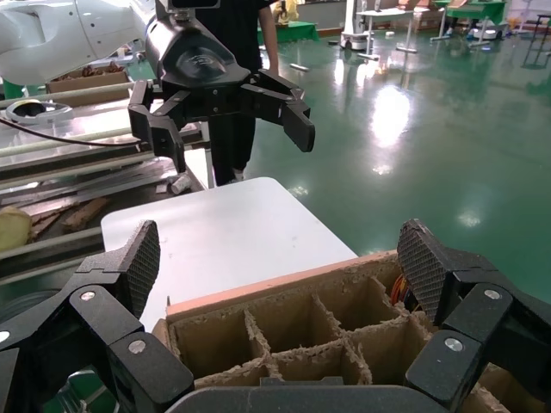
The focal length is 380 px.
Q1. i need the depth for the spot at x=378, y=330
Measure in millimetres.
A1. I'd estimate 443 millimeters.

Q2. Depth estimate for the white table at x=221, y=229, please. Measure in millimetres.
A2. 1058 millimeters or so.

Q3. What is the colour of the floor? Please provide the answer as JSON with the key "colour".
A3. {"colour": "green"}

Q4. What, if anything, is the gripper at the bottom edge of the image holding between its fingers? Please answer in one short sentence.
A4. The gripper is not holding anything between its fingers.

Q5. Could you tell me how far apart the spot at x=378, y=330 and the white table at x=221, y=229 really are? Measure in millimetres.
A5. Approximately 678 millimeters.

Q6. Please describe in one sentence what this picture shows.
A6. The picture shows a robot gripper's open fingers above a divided cardboard box beside a white table, with another robotic arm and a person in dark clothing in an indoor workspace.

